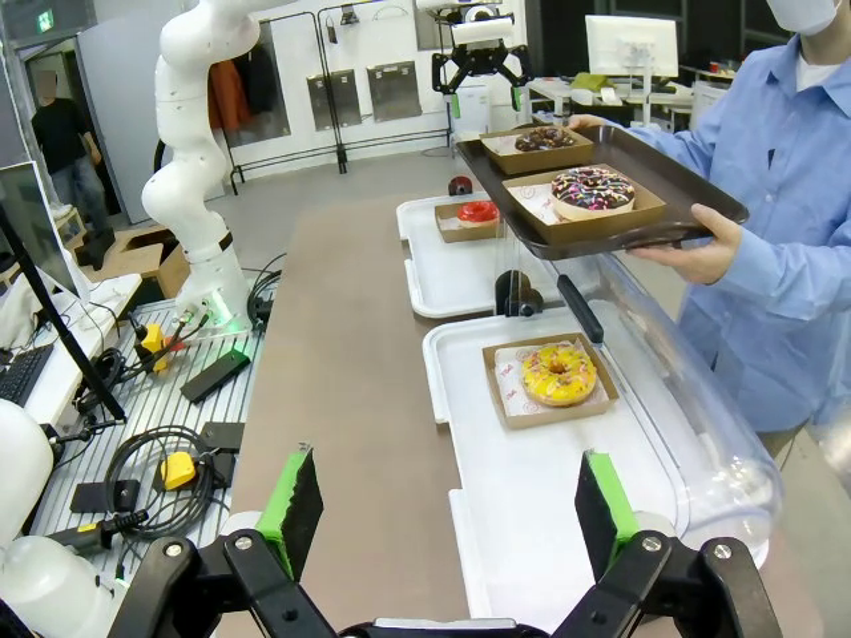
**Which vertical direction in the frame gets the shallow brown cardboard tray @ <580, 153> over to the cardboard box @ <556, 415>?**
down

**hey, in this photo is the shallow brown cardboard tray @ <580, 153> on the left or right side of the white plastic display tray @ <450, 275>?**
right

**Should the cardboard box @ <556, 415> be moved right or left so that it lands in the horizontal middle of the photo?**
left

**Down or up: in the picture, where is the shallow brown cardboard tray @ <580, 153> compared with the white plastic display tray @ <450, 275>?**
up

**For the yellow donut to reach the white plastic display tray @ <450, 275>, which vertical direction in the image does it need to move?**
up

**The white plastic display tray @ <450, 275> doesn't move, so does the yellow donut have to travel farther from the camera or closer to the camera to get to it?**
farther

